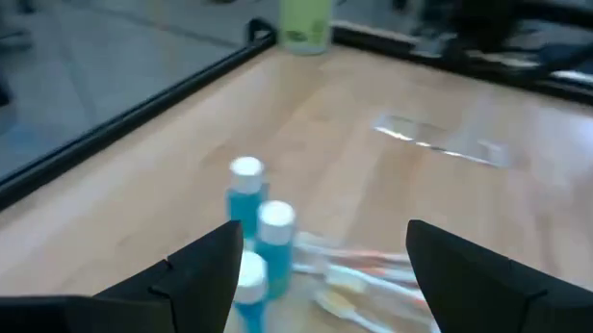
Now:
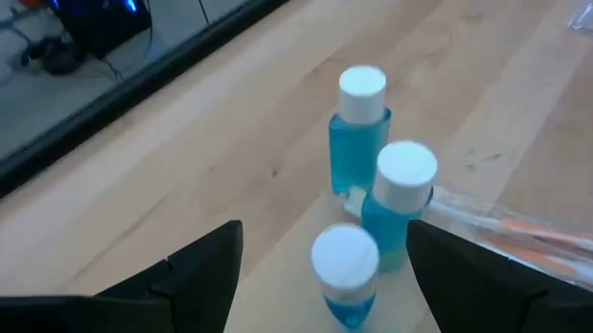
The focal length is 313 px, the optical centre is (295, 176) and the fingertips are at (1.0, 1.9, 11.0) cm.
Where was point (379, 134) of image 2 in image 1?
[261, 198]
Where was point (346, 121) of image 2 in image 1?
[238, 192]
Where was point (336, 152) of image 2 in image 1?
[234, 213]
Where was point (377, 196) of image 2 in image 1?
[262, 237]
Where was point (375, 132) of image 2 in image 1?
[259, 197]
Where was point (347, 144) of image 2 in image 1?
[241, 207]
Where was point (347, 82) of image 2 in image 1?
[236, 167]
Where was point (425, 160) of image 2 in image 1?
[286, 210]
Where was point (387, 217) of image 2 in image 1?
[270, 250]
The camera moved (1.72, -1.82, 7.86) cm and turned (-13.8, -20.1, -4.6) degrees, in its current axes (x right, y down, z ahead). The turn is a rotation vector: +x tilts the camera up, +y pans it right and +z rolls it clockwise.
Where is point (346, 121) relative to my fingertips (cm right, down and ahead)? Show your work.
Match in image 1: (238, 192)
Lens distortion: small
Without the rotation = (238, 192) rotated by (13.8, 20.1, 4.6) degrees = (351, 115)
Parallax in y = 115 - 121 = -6 px, too small to triangulate
Depth: about 16.1 cm
Right of the camera = (x - centre x) * depth / focal length = (346 - 295) * 16.1 / 313 = 2.6 cm
Down from the camera = (y - centre y) * depth / focal length = (121 - 176) * 16.1 / 313 = -2.8 cm
Offset = (right, down, depth) - fingertips = (2.6, -2.8, 16.1) - (1.0, 1.9, 11.0) = (1.6, -4.7, 5.1) cm
If I closed now, would that point be between the fingertips? no
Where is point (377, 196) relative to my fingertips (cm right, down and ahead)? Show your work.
Match in image 1: (262, 237)
Lens distortion: small
Without the rotation = (262, 237) rotated by (13.8, 20.1, 4.6) degrees = (372, 162)
Parallax in y = 162 - 196 = -34 px
Pixels from centre = 162 - 176 = -14 px
Depth = (focal length * move down - pixels from centre * move ahead) / parallax = (313 * (-1.82) - (-14) * 7.86) / (-34) = (-569.66 - (-110.04)) / (-34) = -459.62 / (-34) = 13.5 cm
Right of the camera = (x - centre x) * depth / focal length = (377 - 295) * 13.5 / 313 = 3.5 cm
Down from the camera = (y - centre y) * depth / focal length = (196 - 176) * 13.5 / 313 = 0.9 cm
Offset = (right, down, depth) - fingertips = (3.5, 0.9, 13.5) - (1.0, 1.9, 11.0) = (2.5, -1.0, 2.5) cm
If I closed now, would that point be between the fingertips? no
